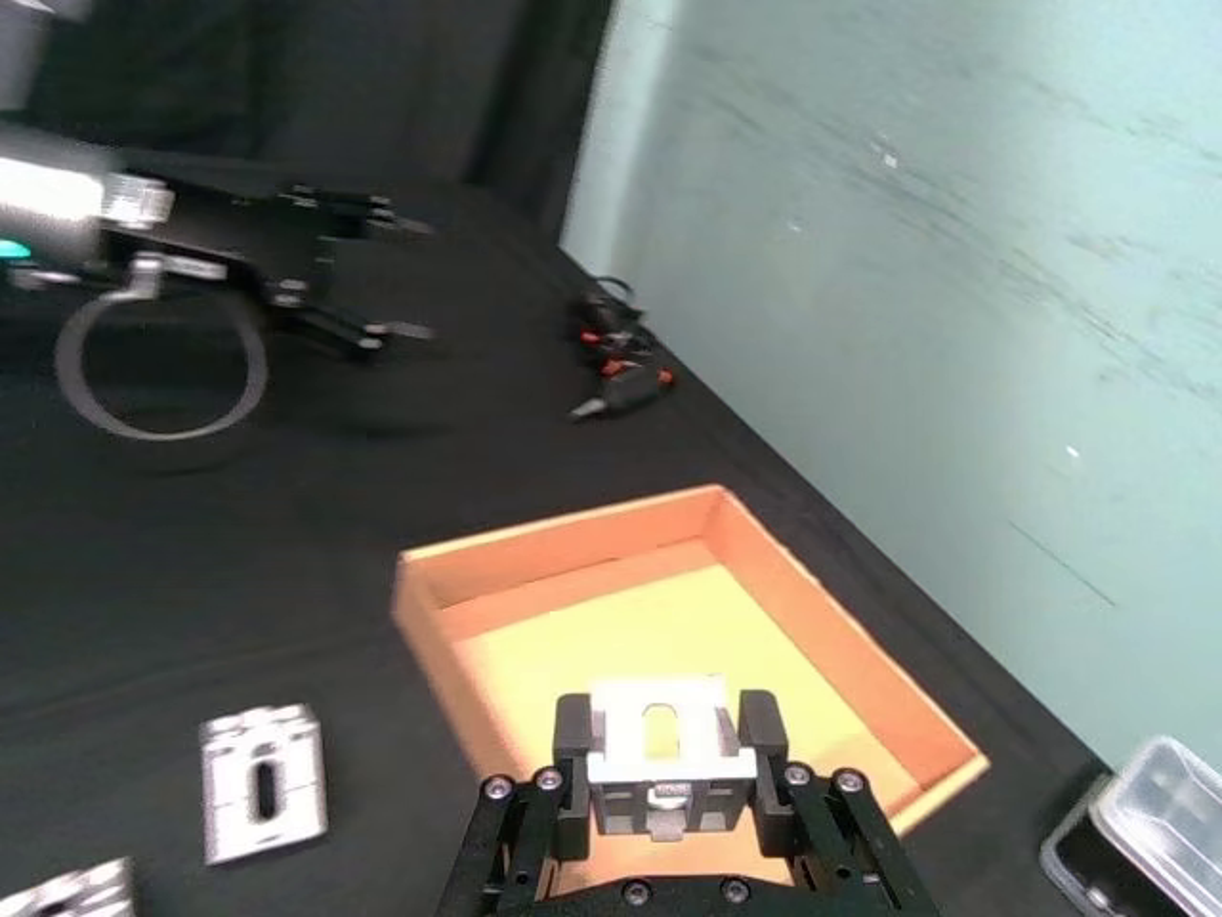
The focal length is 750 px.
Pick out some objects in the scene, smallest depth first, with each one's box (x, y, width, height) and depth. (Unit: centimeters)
1. clear plastic container: [1088, 737, 134, 180], 33.4 cm
2. orange open box: [395, 485, 592, 403], 37.1 cm

